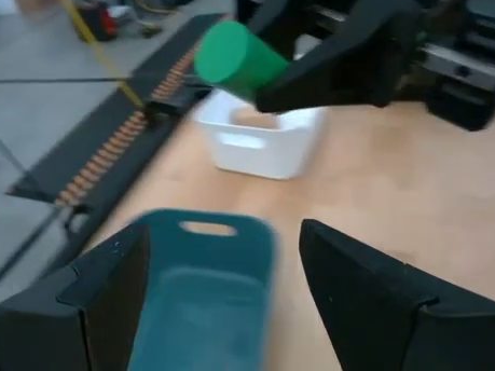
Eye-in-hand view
Prompt: Teleop here, how wide is the green cylinder so I can set the jaws?
Response: About 35 mm

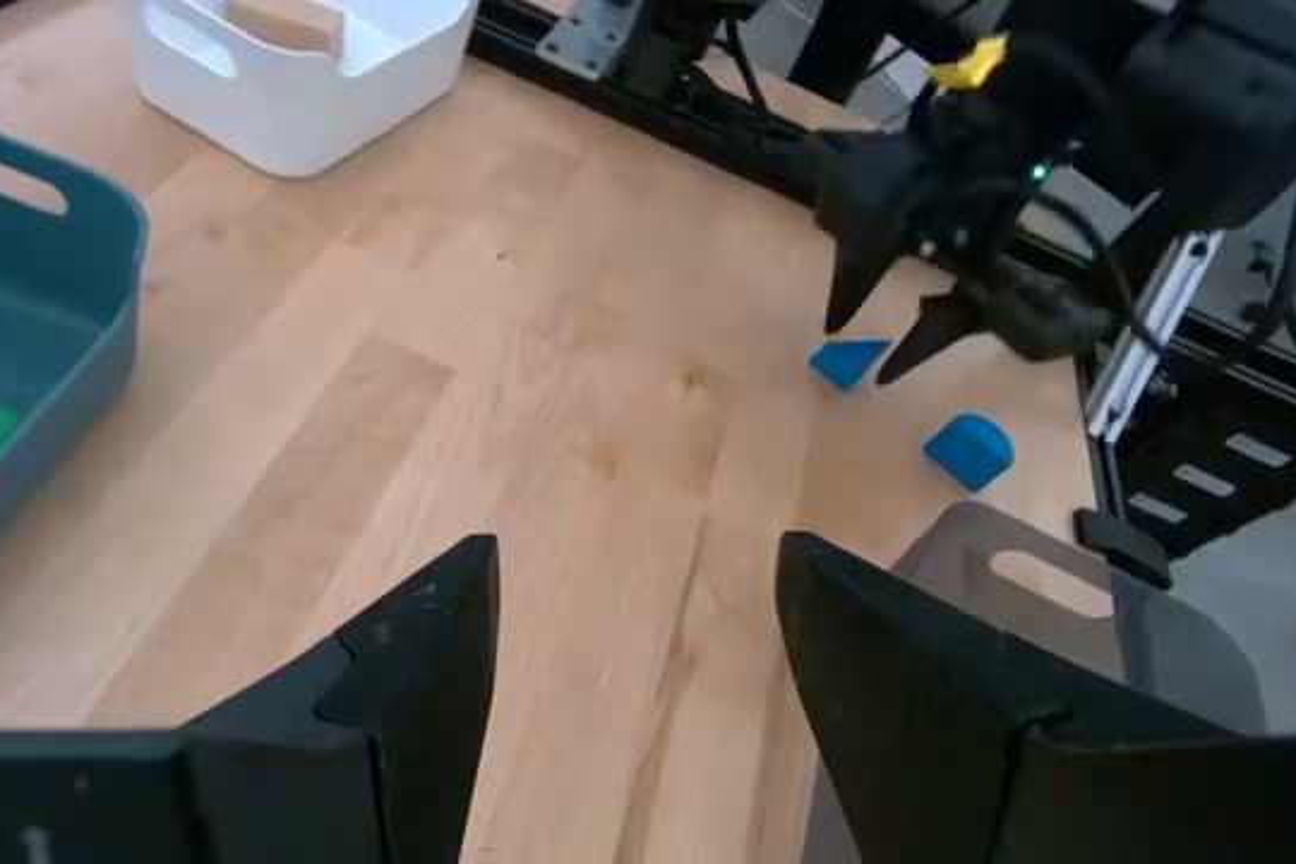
Prompt: Teleop here, how wide is the blue block located at (968, 447) so I can set the jaws?
Response: About 37 mm

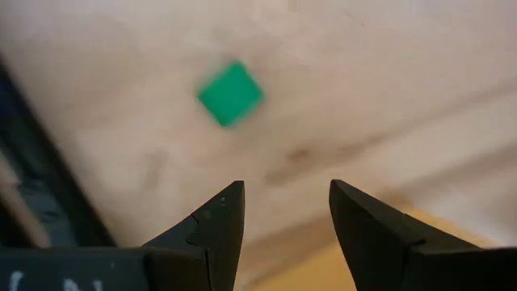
Prompt: Teleop here, how wide is the small green block so I can set the jaws?
Response: About 36 mm

